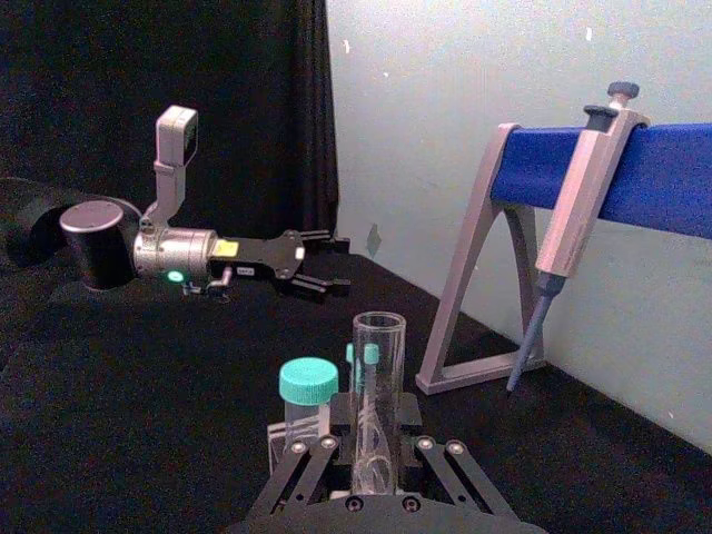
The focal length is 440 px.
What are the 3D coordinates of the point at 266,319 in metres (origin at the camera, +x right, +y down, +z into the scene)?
(-0.128, 0.077, 0.645)

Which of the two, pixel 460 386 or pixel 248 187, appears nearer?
pixel 460 386

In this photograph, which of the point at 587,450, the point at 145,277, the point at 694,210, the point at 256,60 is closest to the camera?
the point at 694,210

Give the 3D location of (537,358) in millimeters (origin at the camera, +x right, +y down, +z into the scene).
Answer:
(217, 108, 513)

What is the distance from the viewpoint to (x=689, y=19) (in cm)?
35.8

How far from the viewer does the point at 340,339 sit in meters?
0.58

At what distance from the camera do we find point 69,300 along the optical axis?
2.332ft

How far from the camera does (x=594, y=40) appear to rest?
0.43 meters

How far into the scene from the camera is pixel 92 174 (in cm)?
86.6

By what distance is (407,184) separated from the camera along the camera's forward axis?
794mm

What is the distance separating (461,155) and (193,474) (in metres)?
0.53

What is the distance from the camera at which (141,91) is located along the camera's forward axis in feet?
2.87

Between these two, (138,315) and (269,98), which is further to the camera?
(269,98)

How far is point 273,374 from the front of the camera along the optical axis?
19.47 inches

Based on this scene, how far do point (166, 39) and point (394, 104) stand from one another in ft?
1.60

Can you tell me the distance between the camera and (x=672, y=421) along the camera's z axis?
40.6cm

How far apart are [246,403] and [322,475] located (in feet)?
1.13

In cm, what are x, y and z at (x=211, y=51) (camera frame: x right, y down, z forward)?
(-30.1, -45.9, 92.5)

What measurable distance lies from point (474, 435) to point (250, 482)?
0.650ft

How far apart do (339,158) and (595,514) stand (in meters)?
0.89

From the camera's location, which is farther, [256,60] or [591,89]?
[256,60]

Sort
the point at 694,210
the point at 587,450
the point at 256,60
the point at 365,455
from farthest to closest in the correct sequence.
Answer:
1. the point at 256,60
2. the point at 587,450
3. the point at 694,210
4. the point at 365,455

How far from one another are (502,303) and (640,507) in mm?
310
